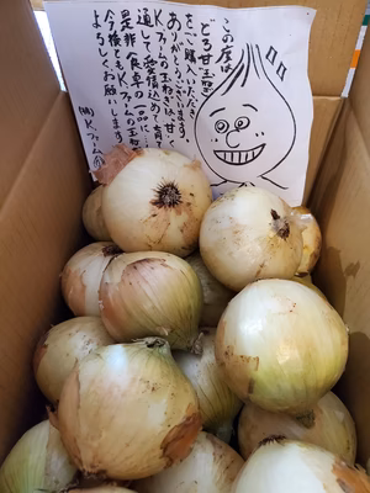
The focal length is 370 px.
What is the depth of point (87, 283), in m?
0.325
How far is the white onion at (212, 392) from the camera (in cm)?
32.3
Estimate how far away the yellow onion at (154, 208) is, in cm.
32.2
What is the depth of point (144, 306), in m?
0.270
